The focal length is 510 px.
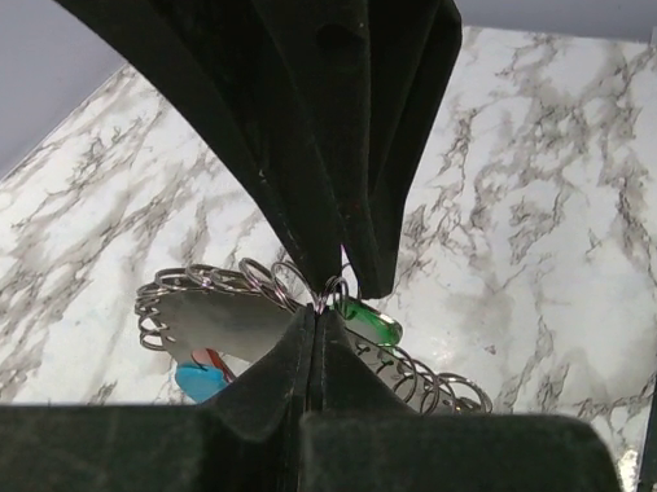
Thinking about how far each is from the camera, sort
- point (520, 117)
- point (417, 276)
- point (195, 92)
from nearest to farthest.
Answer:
point (195, 92), point (417, 276), point (520, 117)

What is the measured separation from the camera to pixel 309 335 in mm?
120

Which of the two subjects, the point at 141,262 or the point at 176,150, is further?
the point at 176,150

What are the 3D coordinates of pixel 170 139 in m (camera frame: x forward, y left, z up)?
(0.606, 0.186, 0.126)

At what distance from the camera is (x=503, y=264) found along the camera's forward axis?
0.414m

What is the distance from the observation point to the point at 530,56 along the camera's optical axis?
1.881ft

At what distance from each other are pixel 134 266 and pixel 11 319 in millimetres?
124

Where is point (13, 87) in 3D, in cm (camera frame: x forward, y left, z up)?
(62.0, 38.0, 19.1)

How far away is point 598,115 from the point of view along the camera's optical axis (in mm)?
496

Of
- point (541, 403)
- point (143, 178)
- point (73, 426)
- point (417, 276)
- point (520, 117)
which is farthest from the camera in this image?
point (143, 178)

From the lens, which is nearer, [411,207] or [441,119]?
[411,207]

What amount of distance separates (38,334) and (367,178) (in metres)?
0.454

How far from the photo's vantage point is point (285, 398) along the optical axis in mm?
83

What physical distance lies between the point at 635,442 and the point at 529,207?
8.12 inches

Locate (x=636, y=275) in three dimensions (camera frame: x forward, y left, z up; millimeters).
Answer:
(385, -240, -23)

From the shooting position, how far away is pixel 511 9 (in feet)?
2.092

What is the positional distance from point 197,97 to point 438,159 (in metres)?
0.422

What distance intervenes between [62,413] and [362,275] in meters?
0.108

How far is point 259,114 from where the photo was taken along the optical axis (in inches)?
4.49

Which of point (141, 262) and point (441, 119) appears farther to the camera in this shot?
point (441, 119)

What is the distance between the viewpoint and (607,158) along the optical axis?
1.513 feet

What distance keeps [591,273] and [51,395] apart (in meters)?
0.451

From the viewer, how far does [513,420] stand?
0.033 meters
